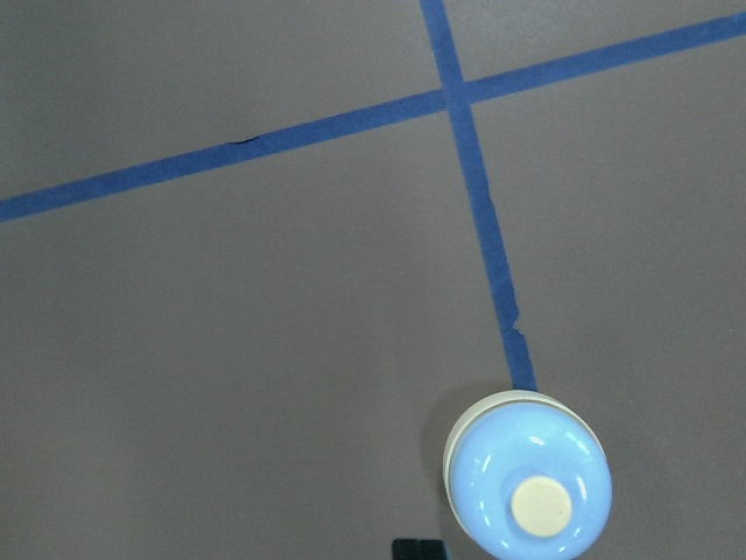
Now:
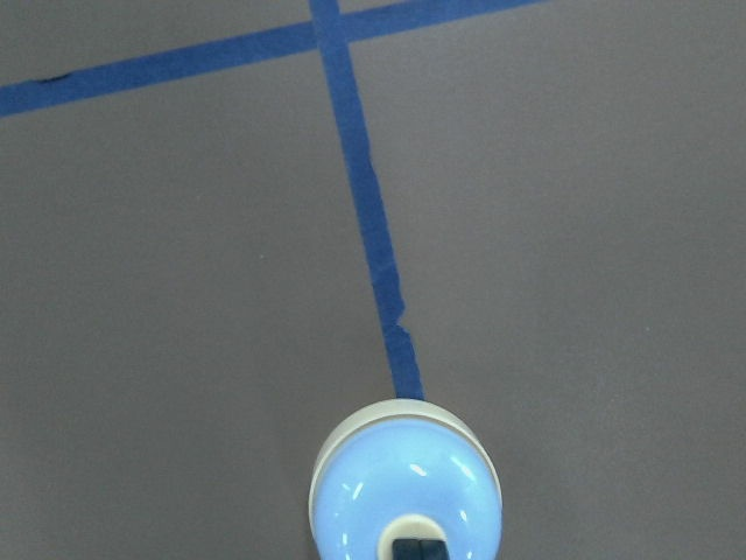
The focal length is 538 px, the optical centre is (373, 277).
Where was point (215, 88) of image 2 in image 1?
[366, 143]
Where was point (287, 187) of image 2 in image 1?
[423, 217]
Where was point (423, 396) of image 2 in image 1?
[536, 387]
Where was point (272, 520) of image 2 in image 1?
[412, 490]
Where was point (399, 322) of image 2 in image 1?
[514, 326]
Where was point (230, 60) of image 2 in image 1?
[378, 121]
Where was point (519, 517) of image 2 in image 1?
[623, 494]
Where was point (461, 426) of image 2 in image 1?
[570, 410]
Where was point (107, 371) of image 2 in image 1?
[282, 365]
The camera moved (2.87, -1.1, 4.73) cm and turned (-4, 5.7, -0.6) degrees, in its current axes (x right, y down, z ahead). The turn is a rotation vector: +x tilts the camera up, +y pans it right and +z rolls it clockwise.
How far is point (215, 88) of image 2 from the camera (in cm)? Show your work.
Match in image 1: (366, 143)
Lens distortion: small
With the camera's turn undone = (366, 143) rotated by (4, -5.7, 0.6) degrees = (313, 101)
Parallax in x = 313 - 215 = 98 px
Pixels from centre = 313 - 373 = -60 px
Depth = (focal length · move right - pixels from centre · move ahead) / parallax = (538 · 2.87 - (-60) · 4.73) / 98 = (1544.06 - (-283.8)) / 98 = 1827.86 / 98 = 18.7 cm
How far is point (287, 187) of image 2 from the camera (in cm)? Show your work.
Match in image 1: (423, 217)
Lens distortion: small
With the camera's turn undone = (423, 217) rotated by (4, -5.7, 0.6) degrees = (370, 179)
Parallax in x = 370 - 287 = 83 px
Pixels from centre = 370 - 373 = -3 px
Depth = (focal length · move right - pixels from centre · move ahead) / parallax = (538 · 2.87 - (-3) · 4.73) / 83 = (1544.06 - (-14.19)) / 83 = 1558.25 / 83 = 18.8 cm
